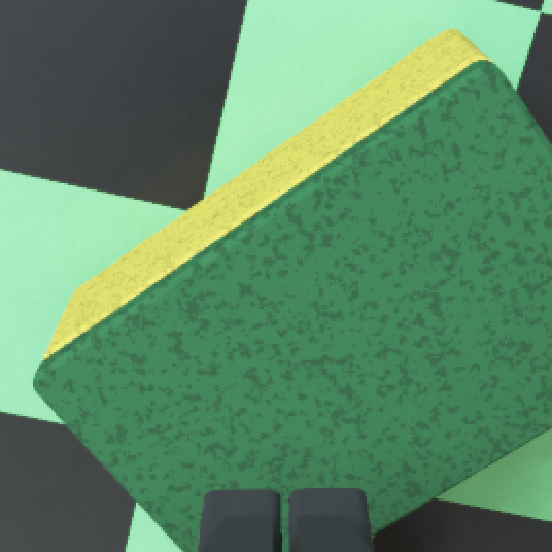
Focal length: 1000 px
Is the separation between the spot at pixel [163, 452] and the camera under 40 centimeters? Yes.
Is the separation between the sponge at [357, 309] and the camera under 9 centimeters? No.
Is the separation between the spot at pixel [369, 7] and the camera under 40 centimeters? Yes.
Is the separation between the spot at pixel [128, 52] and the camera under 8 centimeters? No.
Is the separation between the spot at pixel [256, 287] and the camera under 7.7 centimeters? No.
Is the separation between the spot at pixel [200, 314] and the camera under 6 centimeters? No.
